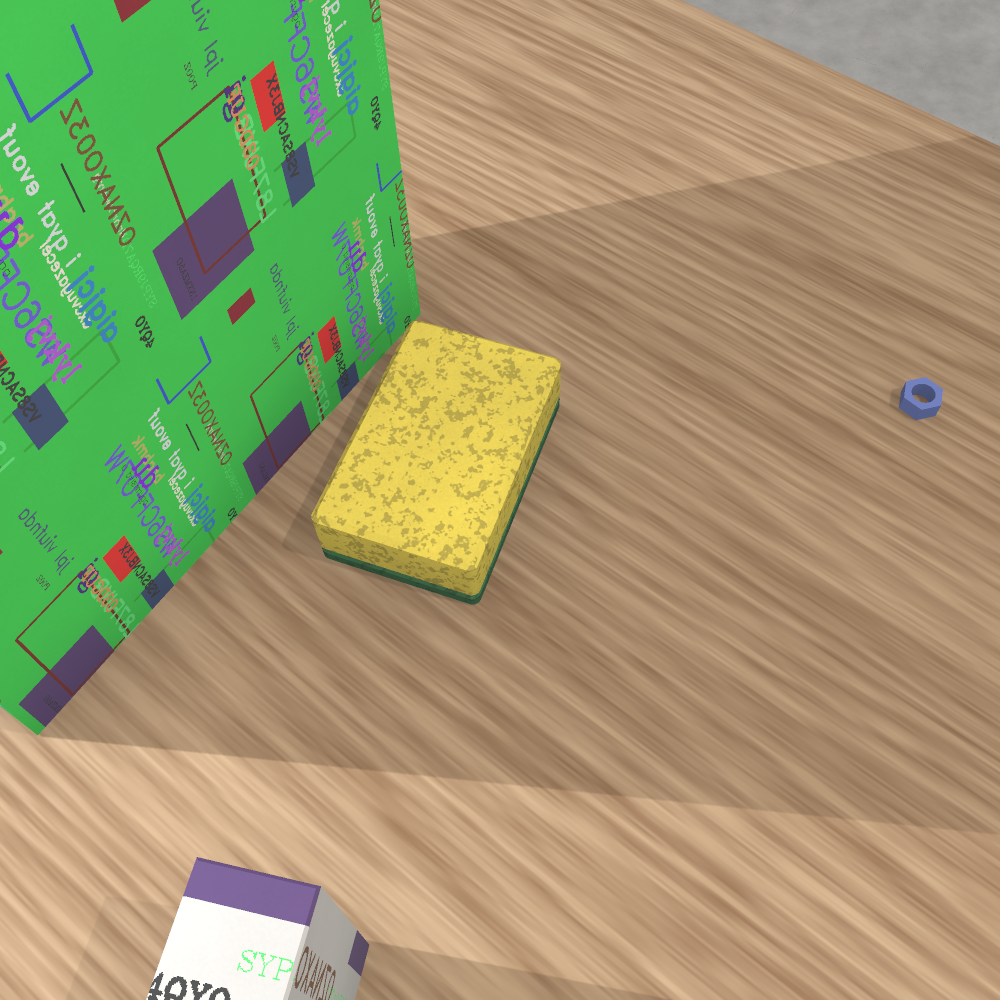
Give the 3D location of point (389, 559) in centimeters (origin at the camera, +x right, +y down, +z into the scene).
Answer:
(-3.5, 1.9, 34.8)

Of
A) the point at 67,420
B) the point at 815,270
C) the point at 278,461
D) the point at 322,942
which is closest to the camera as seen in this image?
the point at 322,942

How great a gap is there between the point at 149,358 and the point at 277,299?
2.03 inches

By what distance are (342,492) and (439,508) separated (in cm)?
3.2

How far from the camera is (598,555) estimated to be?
364 millimetres

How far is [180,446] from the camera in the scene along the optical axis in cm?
32.6

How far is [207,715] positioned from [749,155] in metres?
0.311

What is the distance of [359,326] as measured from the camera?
1.254 ft

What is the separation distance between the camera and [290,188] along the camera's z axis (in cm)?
31.0

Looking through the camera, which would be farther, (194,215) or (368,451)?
(368,451)

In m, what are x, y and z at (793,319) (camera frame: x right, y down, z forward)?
(0.111, -0.068, 0.413)

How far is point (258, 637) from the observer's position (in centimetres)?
35.2

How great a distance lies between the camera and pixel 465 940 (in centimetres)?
30.4

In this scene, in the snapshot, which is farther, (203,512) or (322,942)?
(203,512)

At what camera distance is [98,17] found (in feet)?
0.743

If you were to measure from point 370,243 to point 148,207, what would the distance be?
106 mm

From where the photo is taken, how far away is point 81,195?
0.246 m
